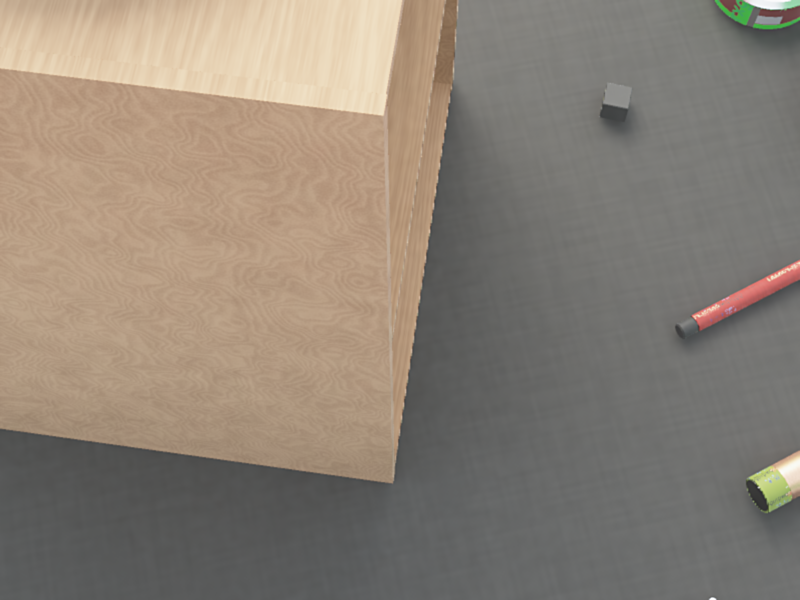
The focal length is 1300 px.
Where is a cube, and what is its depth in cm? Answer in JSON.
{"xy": [616, 102], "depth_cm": 98.3}
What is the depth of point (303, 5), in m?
0.47
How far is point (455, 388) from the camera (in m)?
0.92
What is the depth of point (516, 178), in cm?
98.0
